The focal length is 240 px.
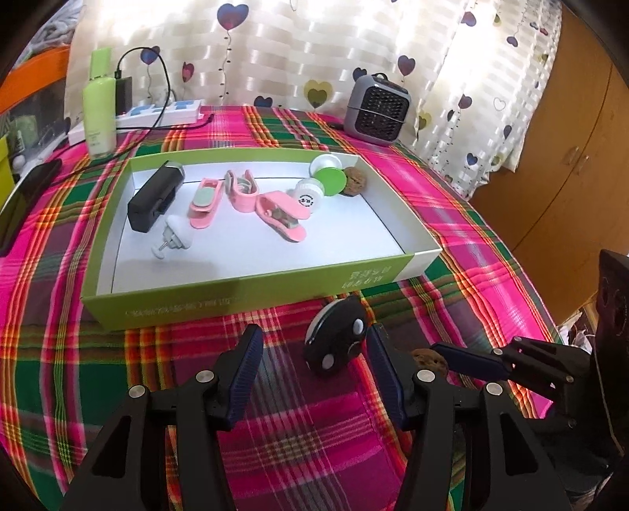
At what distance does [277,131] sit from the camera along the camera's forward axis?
1.106 ft

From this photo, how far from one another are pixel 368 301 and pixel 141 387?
146 mm

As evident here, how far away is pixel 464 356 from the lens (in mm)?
125

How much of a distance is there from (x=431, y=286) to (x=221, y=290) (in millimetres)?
171

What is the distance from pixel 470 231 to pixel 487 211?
0.783 m

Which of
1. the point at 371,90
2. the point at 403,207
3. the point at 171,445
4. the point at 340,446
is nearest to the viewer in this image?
the point at 171,445

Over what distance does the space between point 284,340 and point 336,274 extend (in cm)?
4.8

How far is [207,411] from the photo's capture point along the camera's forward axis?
62 mm

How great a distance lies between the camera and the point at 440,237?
0.819ft

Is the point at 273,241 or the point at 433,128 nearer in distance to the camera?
the point at 273,241

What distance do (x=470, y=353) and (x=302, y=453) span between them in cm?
11.4

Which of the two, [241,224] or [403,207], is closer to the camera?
[241,224]

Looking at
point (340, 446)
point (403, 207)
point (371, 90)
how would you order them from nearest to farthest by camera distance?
point (340, 446)
point (403, 207)
point (371, 90)

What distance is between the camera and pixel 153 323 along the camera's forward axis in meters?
0.110

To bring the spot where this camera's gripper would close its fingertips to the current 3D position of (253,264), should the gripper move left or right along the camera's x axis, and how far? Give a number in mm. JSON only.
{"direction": "left", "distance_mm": 41}

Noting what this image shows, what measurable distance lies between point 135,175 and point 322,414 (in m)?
0.236

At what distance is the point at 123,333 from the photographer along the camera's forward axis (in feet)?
0.339

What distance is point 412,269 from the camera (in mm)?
180

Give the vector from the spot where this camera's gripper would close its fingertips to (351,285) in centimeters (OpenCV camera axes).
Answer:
(2.5, -2.3, 2.9)

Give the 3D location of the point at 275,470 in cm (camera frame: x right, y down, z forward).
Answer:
(-1.9, 9.9, 8.6)

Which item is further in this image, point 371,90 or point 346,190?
point 371,90

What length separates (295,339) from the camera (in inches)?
5.36

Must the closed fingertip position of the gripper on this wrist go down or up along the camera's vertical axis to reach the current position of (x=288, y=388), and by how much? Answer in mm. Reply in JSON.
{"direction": "down", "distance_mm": 29}

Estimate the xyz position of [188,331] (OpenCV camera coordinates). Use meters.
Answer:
(-0.070, 0.036, 0.119)

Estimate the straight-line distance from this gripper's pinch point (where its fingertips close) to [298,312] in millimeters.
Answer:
21

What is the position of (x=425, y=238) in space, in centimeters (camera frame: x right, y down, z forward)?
(9.4, -2.5, 18.9)

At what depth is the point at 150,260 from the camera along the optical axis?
13.8 centimetres
